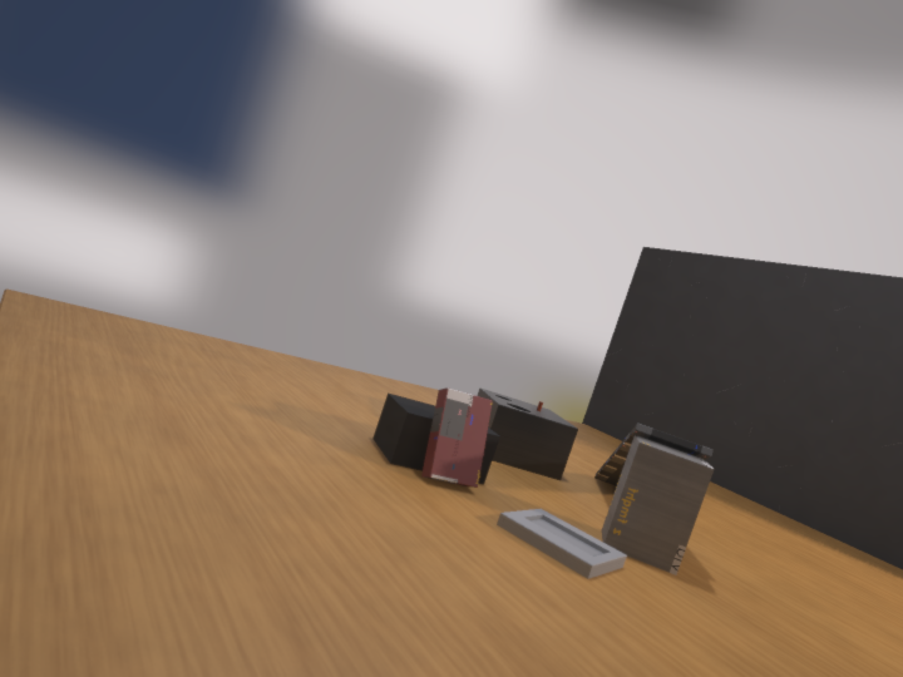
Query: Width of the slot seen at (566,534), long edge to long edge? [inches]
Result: 1.1
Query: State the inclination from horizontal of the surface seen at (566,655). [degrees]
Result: 0
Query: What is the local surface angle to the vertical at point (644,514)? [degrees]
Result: 0
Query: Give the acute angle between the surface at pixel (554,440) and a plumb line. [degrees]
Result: 0
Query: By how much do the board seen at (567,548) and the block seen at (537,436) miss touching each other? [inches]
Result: 6.0
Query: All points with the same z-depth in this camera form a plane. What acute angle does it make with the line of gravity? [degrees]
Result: 2
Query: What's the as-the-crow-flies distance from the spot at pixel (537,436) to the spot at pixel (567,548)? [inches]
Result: 9.1
